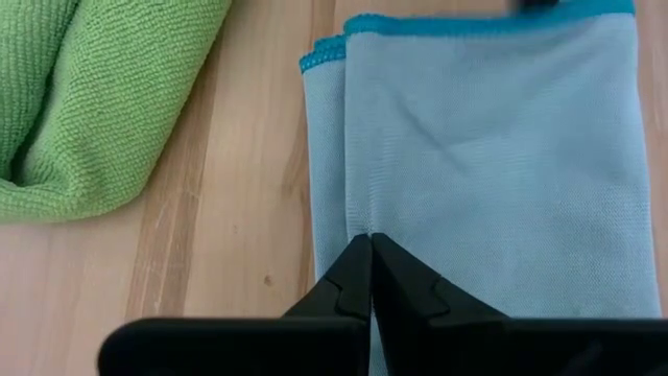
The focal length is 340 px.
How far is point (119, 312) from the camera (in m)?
0.14
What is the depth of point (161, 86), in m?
0.13
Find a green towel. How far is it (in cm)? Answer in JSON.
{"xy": [102, 56], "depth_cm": 12.4}
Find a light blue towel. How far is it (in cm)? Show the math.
Position in the image: (476, 139)
Opposite edges: (311, 179), (645, 156)
Size in the image = sqrt((645 - 311)^2 + (179 - 156)^2) = 335 px
Actual size: about 11.3 cm
Distance = focal length * actual size / size in the image = 340 * 11.3 / 335 = 11.5 cm
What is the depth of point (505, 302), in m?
0.11
